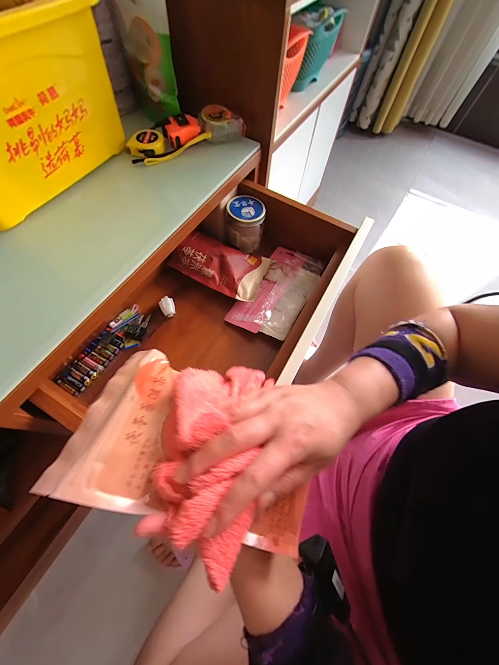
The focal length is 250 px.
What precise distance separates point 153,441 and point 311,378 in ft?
1.71

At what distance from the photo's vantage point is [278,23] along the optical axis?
0.37 m

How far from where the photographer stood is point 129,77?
0.48 metres

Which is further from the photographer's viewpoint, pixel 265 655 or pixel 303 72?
pixel 303 72

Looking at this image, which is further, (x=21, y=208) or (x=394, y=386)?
(x=21, y=208)

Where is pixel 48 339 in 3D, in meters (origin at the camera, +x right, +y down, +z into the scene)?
(-0.542, 0.019, 0.679)

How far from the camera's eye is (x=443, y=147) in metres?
1.21

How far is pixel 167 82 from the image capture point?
0.45 m

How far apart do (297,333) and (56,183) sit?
1.515ft

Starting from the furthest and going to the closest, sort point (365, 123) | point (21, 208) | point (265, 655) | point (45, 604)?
1. point (365, 123)
2. point (45, 604)
3. point (21, 208)
4. point (265, 655)

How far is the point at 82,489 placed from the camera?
0.18 m

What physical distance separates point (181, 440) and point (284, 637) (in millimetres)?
183

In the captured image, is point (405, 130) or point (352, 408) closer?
point (352, 408)

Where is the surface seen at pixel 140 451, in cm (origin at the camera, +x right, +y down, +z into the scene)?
(-8.6, 9.5, 20.0)

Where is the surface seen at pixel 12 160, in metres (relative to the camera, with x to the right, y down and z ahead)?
(-0.308, -0.224, 0.327)

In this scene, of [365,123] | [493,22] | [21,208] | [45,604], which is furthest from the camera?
[365,123]

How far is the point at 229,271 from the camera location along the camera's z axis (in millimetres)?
514

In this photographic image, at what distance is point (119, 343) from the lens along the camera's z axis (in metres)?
0.47

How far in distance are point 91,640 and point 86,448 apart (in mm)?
736

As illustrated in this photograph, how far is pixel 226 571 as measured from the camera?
0.17 m

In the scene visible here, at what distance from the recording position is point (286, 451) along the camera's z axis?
196 mm

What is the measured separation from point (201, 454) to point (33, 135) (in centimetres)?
45.6

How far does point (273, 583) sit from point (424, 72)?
138.7 centimetres
